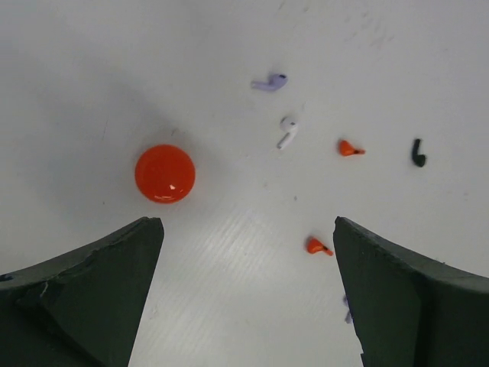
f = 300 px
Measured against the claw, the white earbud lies right.
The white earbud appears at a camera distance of 11.3 inches.
